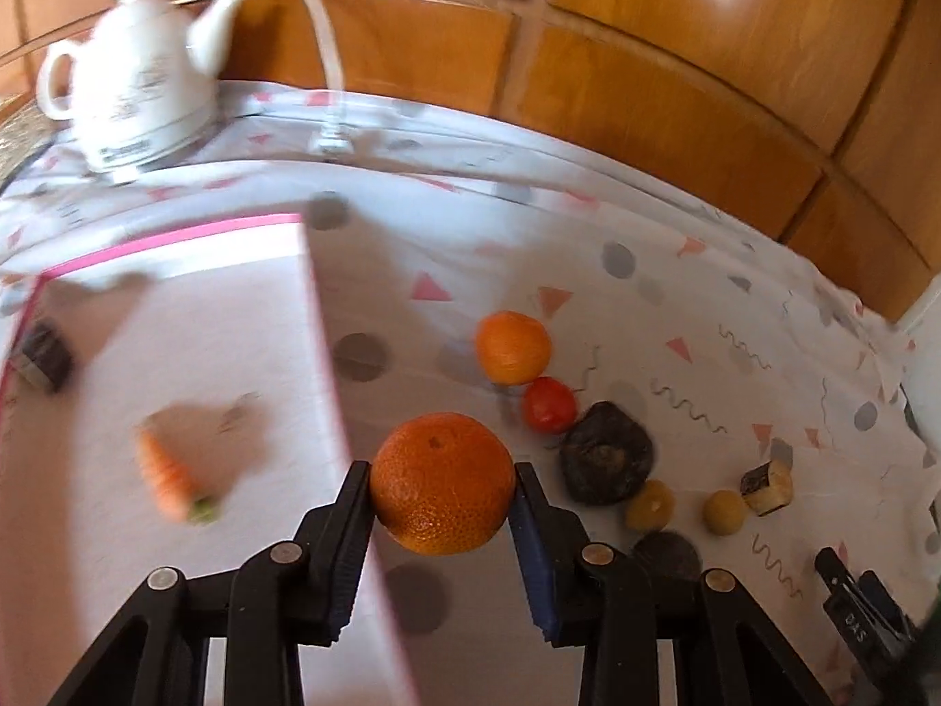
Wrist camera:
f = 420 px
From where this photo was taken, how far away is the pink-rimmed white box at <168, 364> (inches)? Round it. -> 7 inches.
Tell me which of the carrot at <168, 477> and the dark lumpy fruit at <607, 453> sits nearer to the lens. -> The carrot.
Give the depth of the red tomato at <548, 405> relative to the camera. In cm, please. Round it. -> 20 centimeters.
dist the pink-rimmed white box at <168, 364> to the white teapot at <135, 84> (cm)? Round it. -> 26 centimeters.
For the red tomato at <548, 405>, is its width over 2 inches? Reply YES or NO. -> NO.
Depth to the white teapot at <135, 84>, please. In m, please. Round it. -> 0.22 meters.
